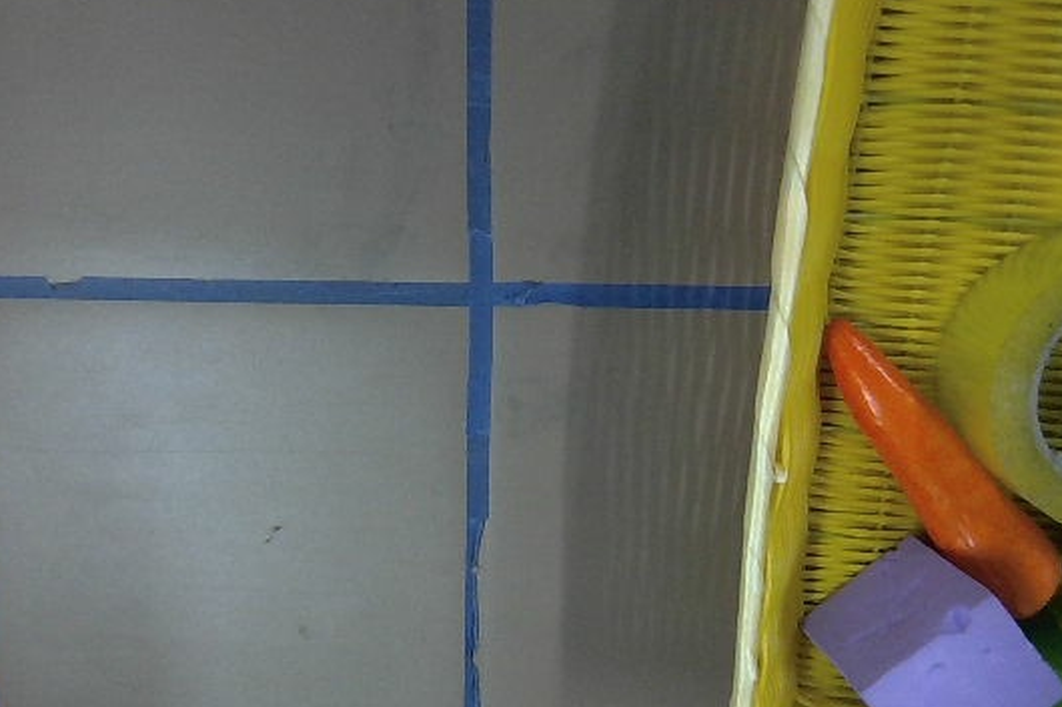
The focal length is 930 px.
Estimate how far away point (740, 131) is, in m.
0.371
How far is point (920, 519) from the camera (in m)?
0.382
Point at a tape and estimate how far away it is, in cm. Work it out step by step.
Location: (1004, 329)
Edges: (1034, 241), (1034, 505)
Span in pixels = 505 - 241 = 264 px
True span: about 10.3 cm
Distance = focal length * true span / span in pixels = 930 * 10.3 / 264 = 36.3 cm
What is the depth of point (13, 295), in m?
0.407
